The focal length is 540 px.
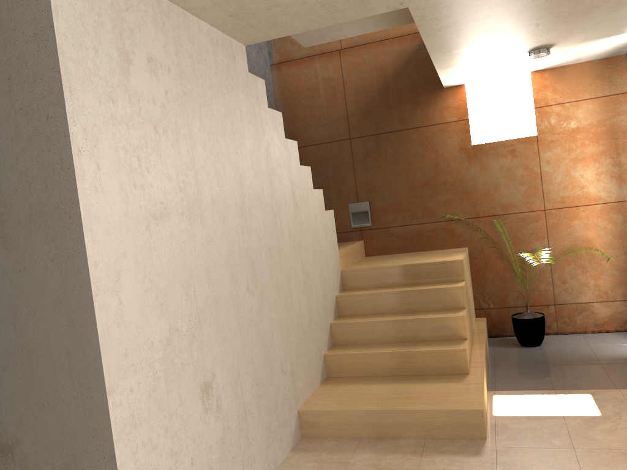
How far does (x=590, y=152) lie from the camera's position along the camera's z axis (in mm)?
5024

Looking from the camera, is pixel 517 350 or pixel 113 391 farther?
pixel 517 350

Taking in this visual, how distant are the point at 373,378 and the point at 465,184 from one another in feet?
7.74

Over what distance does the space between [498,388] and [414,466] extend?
135cm

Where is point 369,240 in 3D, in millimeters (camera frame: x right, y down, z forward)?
(591, 55, 5731)

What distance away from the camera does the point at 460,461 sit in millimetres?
2940

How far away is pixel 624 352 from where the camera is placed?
4.49 metres

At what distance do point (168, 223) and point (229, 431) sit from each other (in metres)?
1.08

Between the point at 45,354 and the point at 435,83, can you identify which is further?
the point at 435,83

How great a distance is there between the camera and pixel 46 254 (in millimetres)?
1905

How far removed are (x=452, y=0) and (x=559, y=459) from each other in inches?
99.3

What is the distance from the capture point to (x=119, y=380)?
194 centimetres

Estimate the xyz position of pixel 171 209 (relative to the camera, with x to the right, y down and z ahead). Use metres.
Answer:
(-0.62, -0.11, 2.37)

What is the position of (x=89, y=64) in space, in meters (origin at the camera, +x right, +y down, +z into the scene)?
(-0.81, -0.62, 1.97)

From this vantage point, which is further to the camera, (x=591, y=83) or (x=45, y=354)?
(x=591, y=83)

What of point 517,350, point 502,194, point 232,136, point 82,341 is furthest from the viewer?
point 502,194

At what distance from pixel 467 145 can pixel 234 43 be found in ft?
9.70

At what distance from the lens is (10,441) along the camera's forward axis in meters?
2.03

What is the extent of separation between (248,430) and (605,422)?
2.08m

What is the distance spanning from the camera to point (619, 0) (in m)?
3.35

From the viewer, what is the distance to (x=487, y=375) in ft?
13.6

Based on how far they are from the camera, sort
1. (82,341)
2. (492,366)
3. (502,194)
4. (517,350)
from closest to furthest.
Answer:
(82,341) → (492,366) → (517,350) → (502,194)

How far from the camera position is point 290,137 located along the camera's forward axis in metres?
5.92
